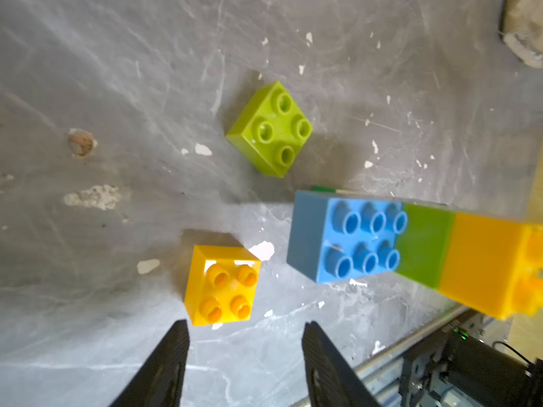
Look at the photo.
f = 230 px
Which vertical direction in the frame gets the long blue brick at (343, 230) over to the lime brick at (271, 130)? up
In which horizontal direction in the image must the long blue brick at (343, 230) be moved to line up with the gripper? left
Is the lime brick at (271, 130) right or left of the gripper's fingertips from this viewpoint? right
